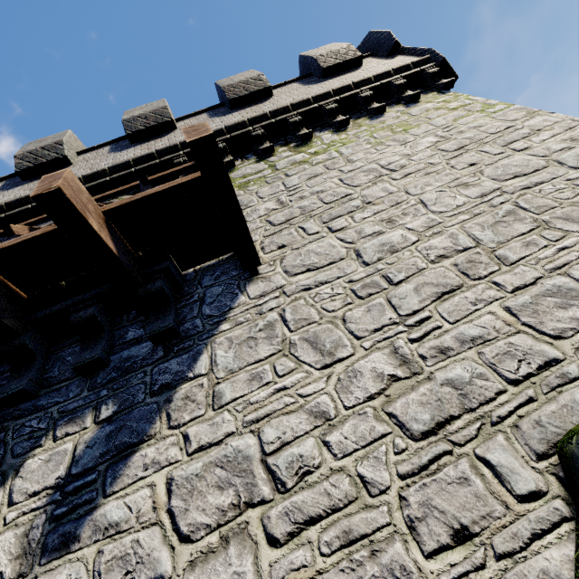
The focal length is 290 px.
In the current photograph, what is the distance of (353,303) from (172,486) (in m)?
2.45

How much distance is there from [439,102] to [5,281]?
9.00 meters

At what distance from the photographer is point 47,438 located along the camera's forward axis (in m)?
2.96

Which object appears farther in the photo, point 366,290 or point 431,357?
point 366,290

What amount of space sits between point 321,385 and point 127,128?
8.95 m

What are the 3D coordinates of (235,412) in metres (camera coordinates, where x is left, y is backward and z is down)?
(0.51, -2.74, 1.17)

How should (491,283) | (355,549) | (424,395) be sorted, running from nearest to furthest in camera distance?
(355,549)
(424,395)
(491,283)

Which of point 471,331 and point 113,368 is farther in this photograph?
point 113,368

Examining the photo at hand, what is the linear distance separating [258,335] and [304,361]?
0.65 metres

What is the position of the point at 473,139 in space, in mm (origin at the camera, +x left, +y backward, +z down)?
(-3426, -5387, -2786)

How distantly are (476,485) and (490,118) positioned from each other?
22.1 feet

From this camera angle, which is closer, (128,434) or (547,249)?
(128,434)

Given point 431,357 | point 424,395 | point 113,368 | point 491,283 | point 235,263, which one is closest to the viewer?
point 424,395

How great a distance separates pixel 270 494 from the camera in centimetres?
224

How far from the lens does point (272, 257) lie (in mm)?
4219

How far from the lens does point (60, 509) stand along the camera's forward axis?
2.47m

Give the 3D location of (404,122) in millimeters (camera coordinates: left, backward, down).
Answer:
(-2613, -6559, -3781)

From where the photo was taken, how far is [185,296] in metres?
4.02

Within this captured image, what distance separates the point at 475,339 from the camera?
9.05 ft

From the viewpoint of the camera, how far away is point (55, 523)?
7.91 ft

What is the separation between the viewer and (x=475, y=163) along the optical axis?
4.83m

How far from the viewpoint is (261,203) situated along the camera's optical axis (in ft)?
17.6

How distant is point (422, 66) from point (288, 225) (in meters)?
7.04
